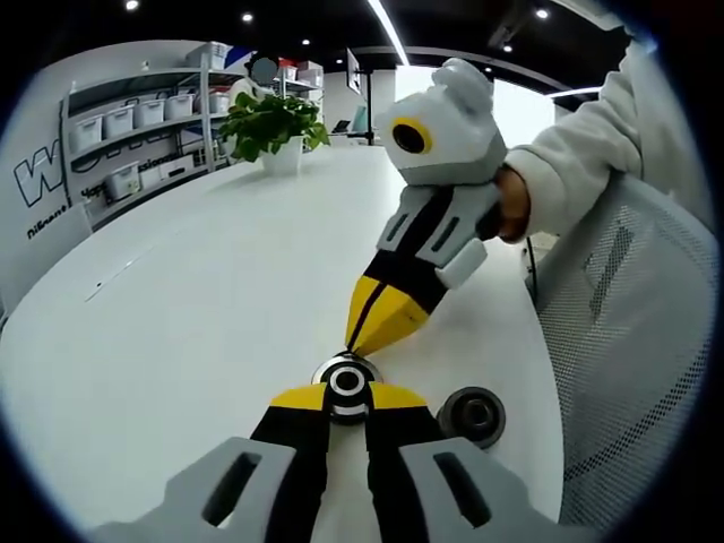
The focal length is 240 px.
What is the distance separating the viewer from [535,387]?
0.132 m

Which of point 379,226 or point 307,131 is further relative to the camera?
point 307,131

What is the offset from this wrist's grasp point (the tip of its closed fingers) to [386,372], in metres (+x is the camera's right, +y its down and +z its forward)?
(0.015, 0.009, 0.042)

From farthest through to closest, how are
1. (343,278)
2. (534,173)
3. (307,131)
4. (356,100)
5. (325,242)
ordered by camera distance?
(356,100)
(307,131)
(325,242)
(343,278)
(534,173)

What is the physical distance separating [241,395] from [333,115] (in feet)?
19.661

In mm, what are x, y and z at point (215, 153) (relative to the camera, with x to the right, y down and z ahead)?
(-1553, -1328, 1984)

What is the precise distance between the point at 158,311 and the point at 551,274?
1.487 ft

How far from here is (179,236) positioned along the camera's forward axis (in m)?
0.358

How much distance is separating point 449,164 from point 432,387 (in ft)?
0.478

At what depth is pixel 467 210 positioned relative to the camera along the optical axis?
130 millimetres

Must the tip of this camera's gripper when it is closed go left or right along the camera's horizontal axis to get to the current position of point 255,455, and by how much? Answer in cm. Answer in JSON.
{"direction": "left", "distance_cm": 3.4}

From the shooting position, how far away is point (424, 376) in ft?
0.504

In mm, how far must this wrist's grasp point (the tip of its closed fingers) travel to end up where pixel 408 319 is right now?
47

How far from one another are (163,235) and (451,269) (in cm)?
52.9

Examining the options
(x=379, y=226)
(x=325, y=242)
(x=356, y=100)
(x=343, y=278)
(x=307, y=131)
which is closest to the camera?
(x=343, y=278)

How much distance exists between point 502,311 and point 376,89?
598.9 centimetres

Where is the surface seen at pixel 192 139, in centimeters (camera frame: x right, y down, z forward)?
(-187.1, -153.5, 186.4)

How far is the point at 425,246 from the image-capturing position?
140 millimetres

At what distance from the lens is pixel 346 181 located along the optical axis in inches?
23.96

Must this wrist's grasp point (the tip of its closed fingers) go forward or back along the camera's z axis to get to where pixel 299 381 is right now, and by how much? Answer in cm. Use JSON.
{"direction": "forward", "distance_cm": 3.5}

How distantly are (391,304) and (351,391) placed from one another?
55 millimetres

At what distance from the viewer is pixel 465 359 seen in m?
0.163

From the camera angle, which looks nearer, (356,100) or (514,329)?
(514,329)

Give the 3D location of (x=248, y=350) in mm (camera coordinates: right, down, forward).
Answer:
(-89, 59, 170)

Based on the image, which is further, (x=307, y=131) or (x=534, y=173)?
(x=307, y=131)

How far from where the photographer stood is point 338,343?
7.07 inches

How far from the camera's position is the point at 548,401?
120 mm
